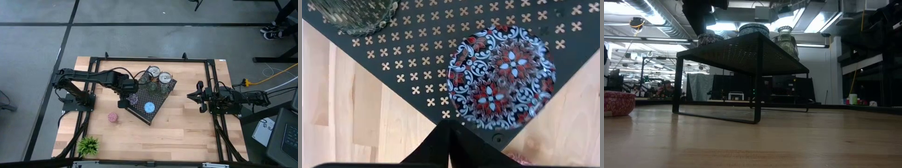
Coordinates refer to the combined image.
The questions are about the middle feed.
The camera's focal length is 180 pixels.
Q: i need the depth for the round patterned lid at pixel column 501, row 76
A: 103 millimetres.
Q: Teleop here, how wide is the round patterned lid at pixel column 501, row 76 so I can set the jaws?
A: 60 millimetres.
